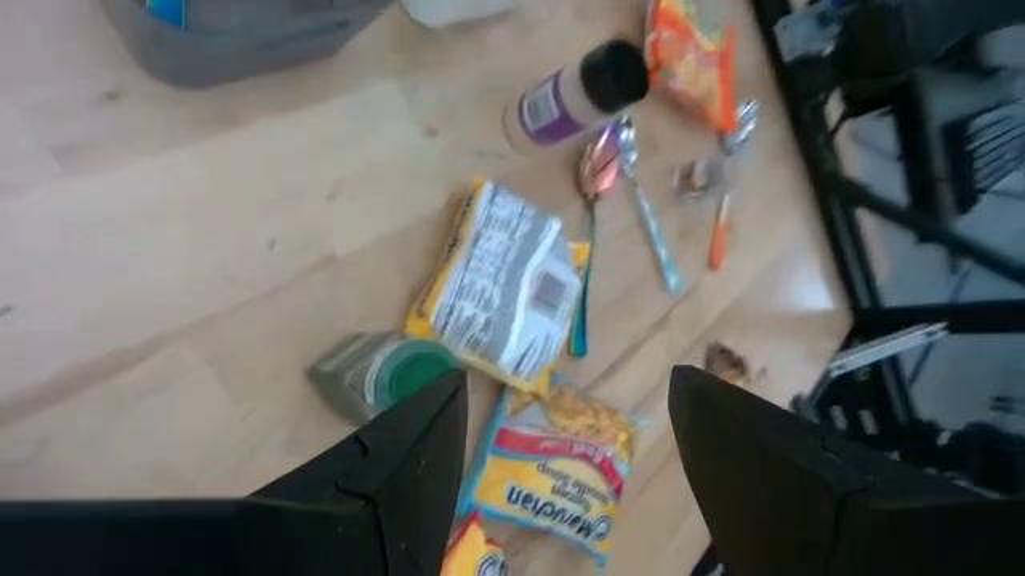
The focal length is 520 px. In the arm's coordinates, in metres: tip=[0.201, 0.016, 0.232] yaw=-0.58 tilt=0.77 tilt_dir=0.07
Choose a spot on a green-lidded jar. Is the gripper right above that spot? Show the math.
Green-lidded jar: at (385, 372)
Spot straight below the gripper: (279, 354)
Offset right in the picture: about 0.020 m
Offset up in the picture: about -0.005 m
Picture right, in the arm's axes = (cos(yaw), sin(yaw)) = (cos(-0.58), sin(-0.58)) = (0.836, -0.548)
Picture up, in the arm's axes = (-sin(yaw), cos(yaw)) = (0.548, 0.836)
Move = offset right * picture right + offset up * picture up = 0.020 * (0.836, -0.548) + (-0.005) * (0.548, 0.836) = (0.014, -0.015) m
Target = tip + move = (0.201, 0.016) + (0.014, -0.015) = (0.215, 0.001) m
Length of the move = sqrt(0.014^2 + (-0.015)^2) = 0.021 m
Lined up (within 0.02 m)? 0.021 >= 0.02, so no
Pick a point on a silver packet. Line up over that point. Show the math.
Silver packet: at (498, 288)
Spot straight below the gripper: (279, 354)
Offset right in the picture: about 0.125 m
Offset up in the picture: about 0.043 m
Picture right, in the arm's axes = (cos(yaw), sin(yaw)) = (cos(-0.58), sin(-0.58)) = (0.836, -0.548)
Picture up, in the arm's axes = (-sin(yaw), cos(yaw)) = (0.548, 0.836)
Move = offset right * picture right + offset up * picture up = 0.125 * (0.836, -0.548) + 0.043 * (0.548, 0.836) = (0.128, -0.033) m
Target = tip + move = (0.201, 0.016) + (0.128, -0.033) = (0.329, -0.017) m
Length of the move = sqrt(0.128^2 + (-0.033)^2) = 0.132 m
Already lined up (within 0.02 m)? 0.132 >= 0.02, so no
